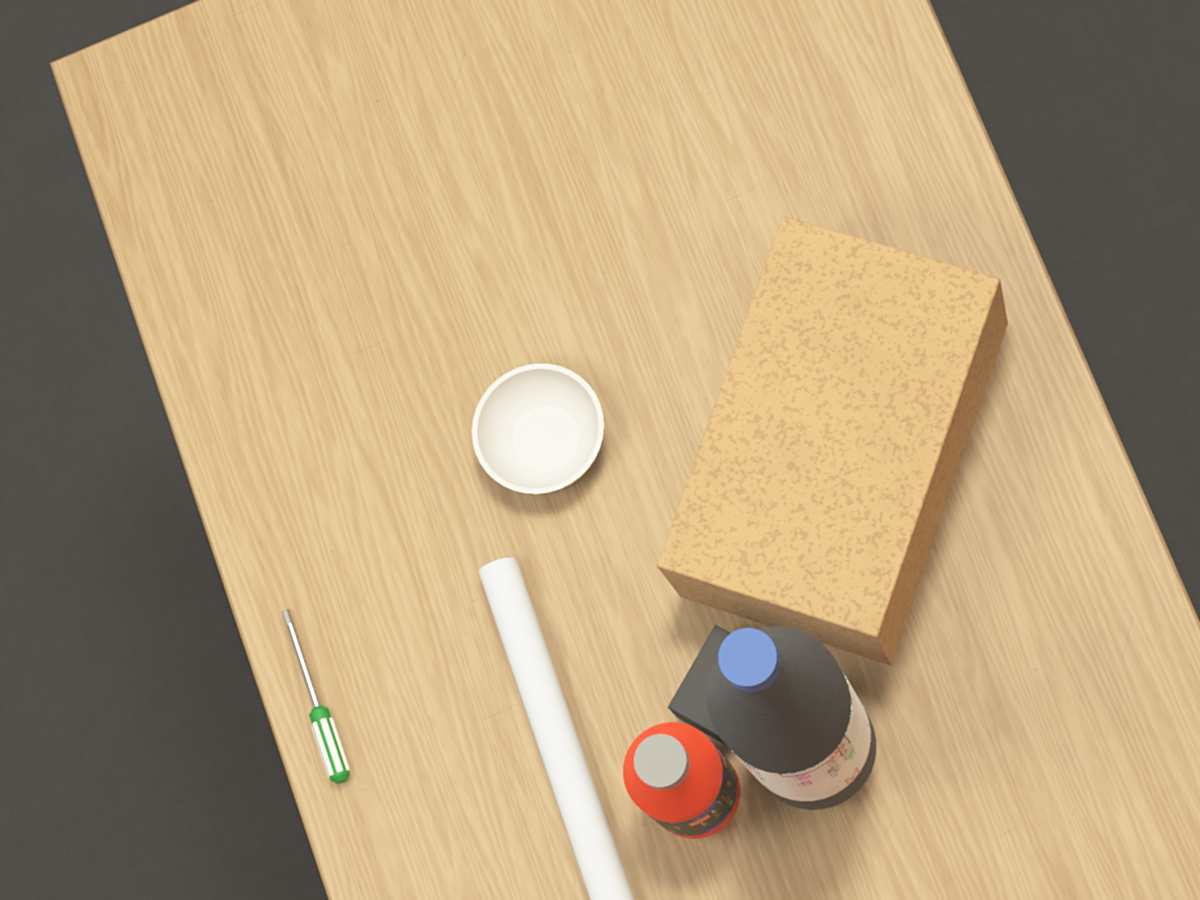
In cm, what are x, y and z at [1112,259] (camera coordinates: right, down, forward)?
(46.7, -17.3, 279.5)

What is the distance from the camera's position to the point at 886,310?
1.81 metres

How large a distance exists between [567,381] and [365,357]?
14.0 cm

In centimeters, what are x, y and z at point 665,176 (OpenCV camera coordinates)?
(4.2, -17.4, 195.4)

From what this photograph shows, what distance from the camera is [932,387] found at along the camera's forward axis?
5.879ft

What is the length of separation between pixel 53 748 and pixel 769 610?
1231mm

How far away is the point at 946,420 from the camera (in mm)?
1786

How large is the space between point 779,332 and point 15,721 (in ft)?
4.22

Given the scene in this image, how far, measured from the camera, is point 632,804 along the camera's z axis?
6.097 ft

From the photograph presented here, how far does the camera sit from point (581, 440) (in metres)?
1.92

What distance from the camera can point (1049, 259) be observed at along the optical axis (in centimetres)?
280.6

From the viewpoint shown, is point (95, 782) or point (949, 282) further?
point (95, 782)

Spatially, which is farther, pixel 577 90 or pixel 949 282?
pixel 577 90

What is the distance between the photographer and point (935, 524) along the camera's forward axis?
1851mm

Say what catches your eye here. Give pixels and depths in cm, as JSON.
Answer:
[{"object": "box", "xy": [835, 438], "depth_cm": 179.5}]

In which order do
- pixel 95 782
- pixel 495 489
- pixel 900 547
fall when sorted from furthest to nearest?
pixel 95 782 → pixel 495 489 → pixel 900 547

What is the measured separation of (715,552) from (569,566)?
0.14 metres

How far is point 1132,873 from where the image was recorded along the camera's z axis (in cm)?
179.5
